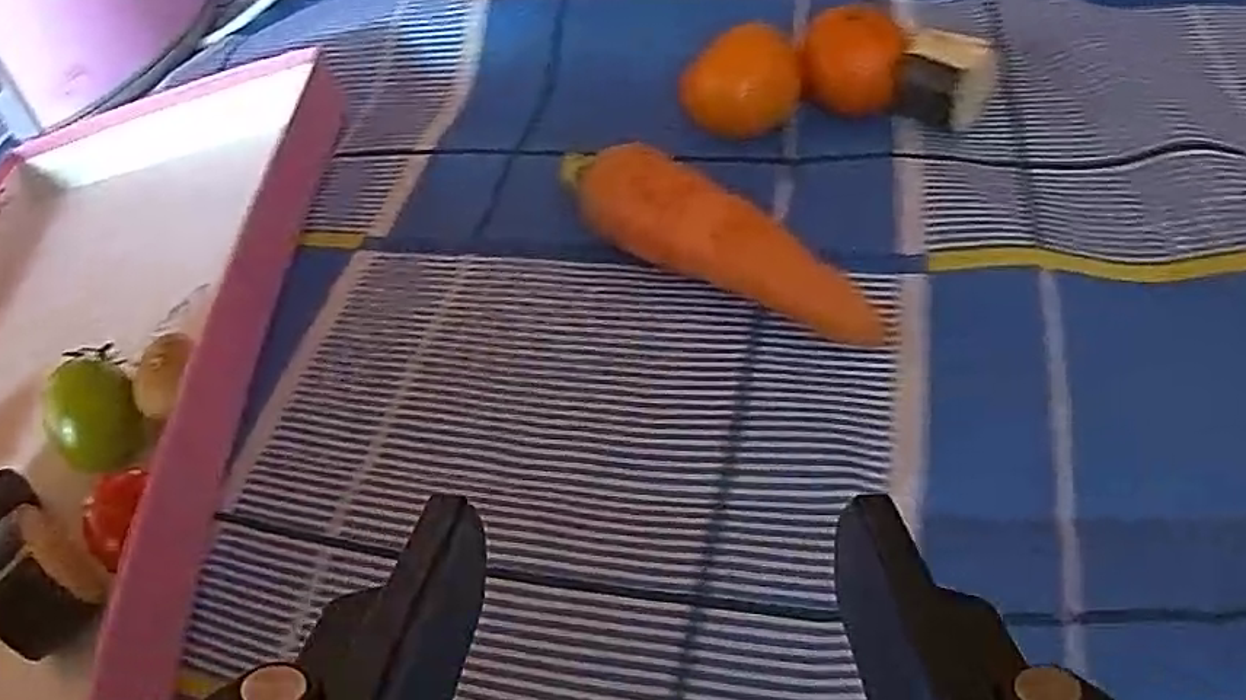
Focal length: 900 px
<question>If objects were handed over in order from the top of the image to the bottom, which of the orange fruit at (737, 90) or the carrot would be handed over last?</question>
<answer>the carrot</answer>
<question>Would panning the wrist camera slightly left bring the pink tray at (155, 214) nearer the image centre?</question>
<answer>yes</answer>
